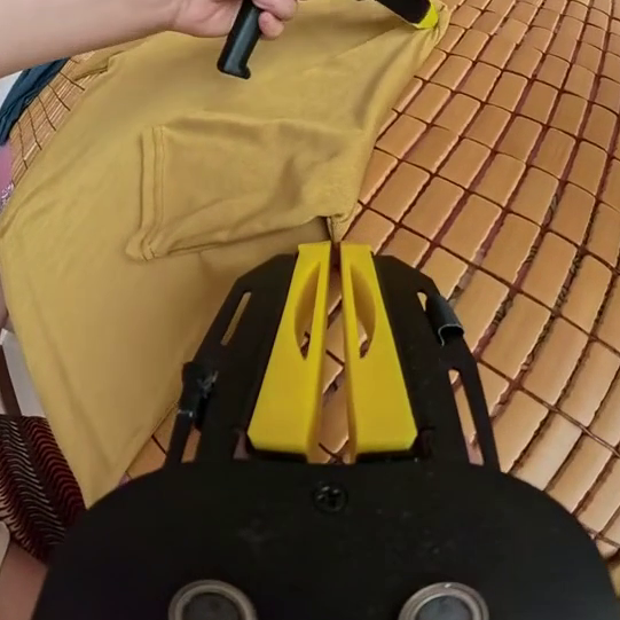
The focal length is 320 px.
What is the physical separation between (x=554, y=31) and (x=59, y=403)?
59.0 centimetres

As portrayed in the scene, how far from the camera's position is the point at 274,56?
26.7cm

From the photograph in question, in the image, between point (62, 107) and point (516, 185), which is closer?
point (516, 185)

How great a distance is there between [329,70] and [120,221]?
0.801ft

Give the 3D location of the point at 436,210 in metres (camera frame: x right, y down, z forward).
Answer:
(0.079, -0.060, 0.184)

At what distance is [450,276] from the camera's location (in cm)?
17.4

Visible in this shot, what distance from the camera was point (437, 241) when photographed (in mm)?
181

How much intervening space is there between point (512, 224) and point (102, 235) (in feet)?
1.141

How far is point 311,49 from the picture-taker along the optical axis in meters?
0.253

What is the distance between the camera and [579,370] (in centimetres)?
14.0

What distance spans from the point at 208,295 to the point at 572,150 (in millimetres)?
279

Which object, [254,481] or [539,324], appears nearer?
[254,481]

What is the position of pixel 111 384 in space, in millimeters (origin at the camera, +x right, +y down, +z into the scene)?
(-155, 64, 229)

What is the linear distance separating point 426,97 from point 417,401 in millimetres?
235

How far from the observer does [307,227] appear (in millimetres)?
207

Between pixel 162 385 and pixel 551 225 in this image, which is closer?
pixel 551 225

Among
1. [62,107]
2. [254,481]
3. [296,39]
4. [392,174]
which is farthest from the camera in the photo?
[62,107]

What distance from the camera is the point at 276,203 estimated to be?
217 mm

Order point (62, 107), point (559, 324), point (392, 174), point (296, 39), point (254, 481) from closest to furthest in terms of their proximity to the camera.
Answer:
point (254, 481)
point (559, 324)
point (392, 174)
point (296, 39)
point (62, 107)

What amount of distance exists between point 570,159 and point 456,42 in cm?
15.7

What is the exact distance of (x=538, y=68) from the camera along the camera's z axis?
0.574ft

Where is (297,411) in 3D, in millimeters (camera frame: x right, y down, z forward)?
(-3, 22, 70)

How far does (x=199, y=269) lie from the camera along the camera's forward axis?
0.749 ft
